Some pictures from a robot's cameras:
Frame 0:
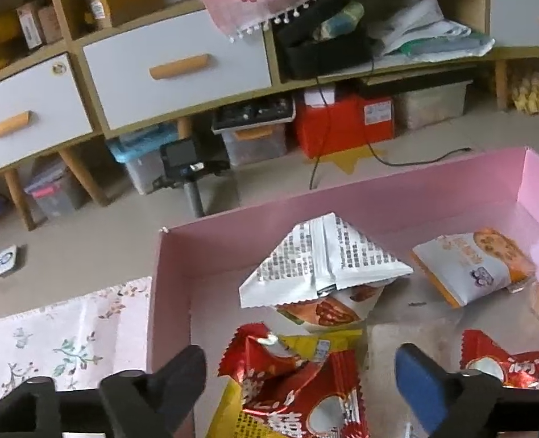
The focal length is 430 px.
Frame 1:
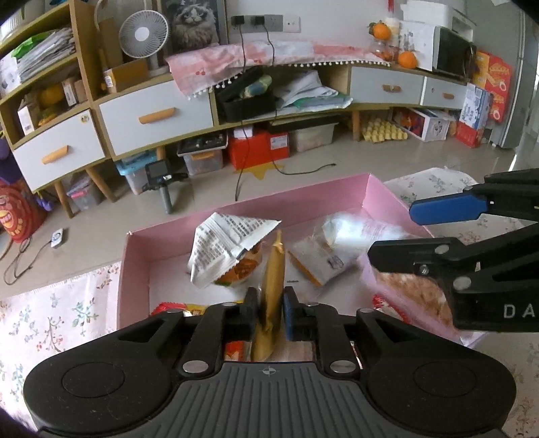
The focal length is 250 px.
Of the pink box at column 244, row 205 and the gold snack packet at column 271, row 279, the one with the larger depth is the pink box.
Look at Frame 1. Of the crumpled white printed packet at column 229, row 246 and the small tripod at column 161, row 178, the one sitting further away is the small tripod.
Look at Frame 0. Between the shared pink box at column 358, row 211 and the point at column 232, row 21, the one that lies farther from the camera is the point at column 232, row 21.
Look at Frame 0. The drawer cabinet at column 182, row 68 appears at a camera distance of 32 in.
